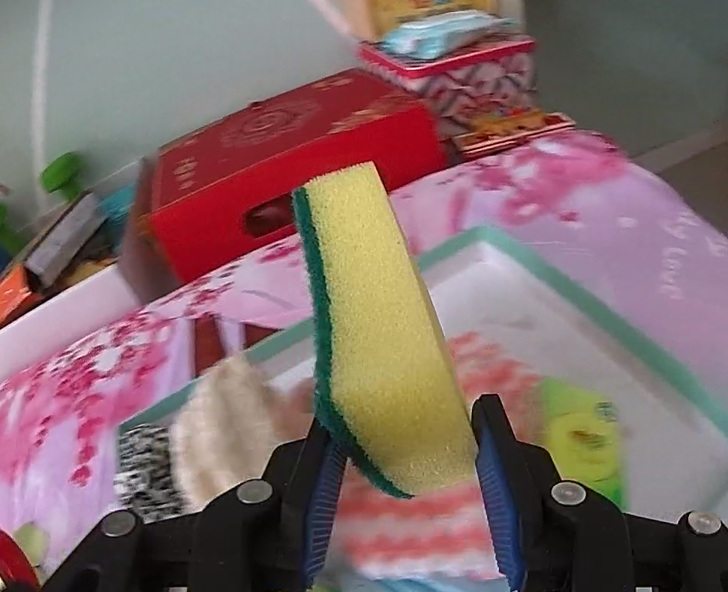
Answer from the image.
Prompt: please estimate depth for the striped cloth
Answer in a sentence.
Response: In camera coordinates, the striped cloth has a depth of 0.164 metres.

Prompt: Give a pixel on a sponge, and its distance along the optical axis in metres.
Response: <382, 326>, 0.112 metres

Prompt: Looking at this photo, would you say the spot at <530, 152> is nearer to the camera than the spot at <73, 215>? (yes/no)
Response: yes

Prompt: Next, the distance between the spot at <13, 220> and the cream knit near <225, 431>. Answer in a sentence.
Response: The direct distance between the spot at <13, 220> and the cream knit near <225, 431> works out to 0.715 metres.

